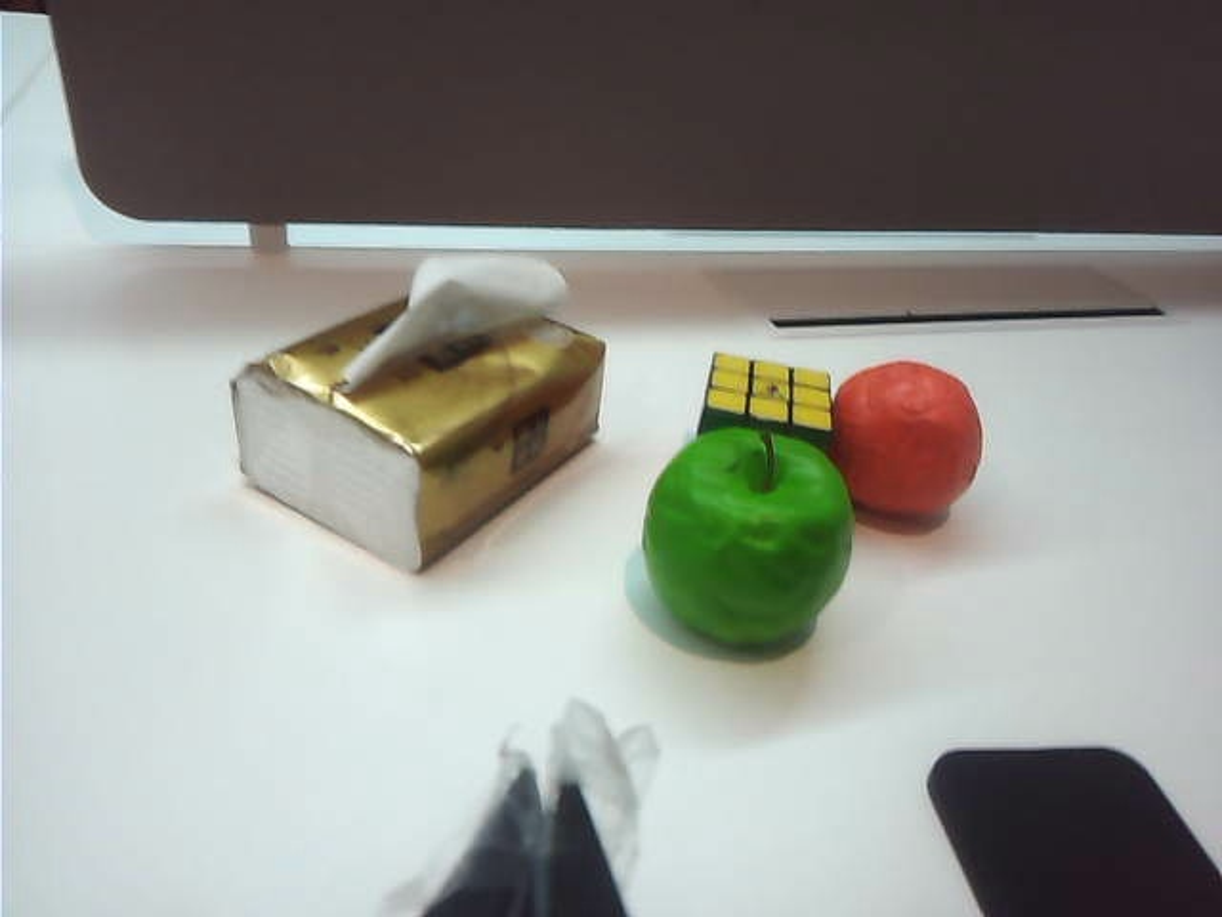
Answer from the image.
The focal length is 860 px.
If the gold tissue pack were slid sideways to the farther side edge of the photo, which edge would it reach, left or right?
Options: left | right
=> right
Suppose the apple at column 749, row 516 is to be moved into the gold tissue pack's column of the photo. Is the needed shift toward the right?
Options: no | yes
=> no
